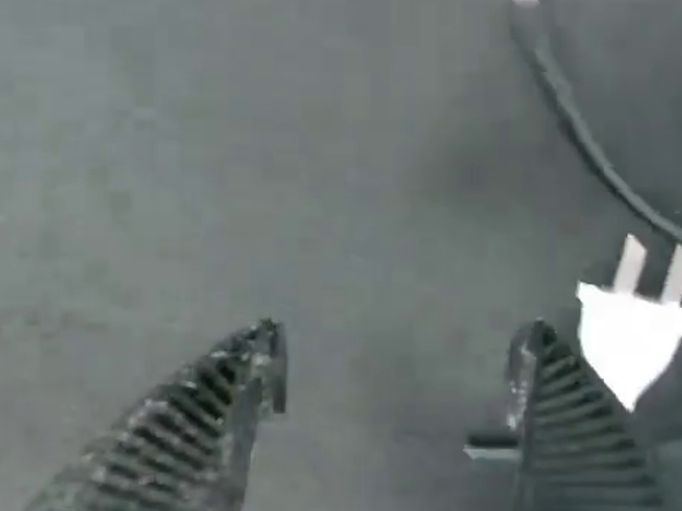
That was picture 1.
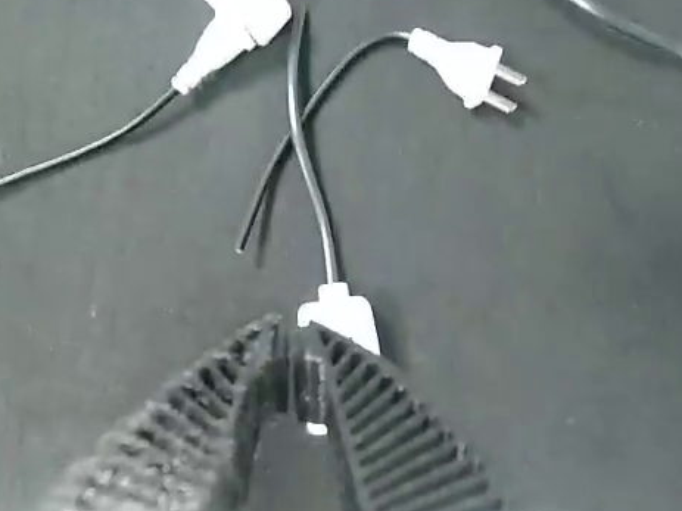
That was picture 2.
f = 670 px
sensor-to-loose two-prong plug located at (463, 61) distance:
0.275 metres
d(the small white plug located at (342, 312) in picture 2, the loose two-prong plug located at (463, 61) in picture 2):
0.115 metres
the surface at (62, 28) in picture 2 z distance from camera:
0.320 metres
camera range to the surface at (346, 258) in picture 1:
0.165 metres
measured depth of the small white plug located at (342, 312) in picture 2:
0.256 metres
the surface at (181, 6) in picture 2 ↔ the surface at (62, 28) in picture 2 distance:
0.060 metres
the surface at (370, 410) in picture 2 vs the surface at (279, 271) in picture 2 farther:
the surface at (279, 271) in picture 2
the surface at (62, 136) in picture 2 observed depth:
0.309 metres
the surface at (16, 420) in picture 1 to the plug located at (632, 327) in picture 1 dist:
0.166 metres
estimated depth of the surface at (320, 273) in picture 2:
0.281 metres
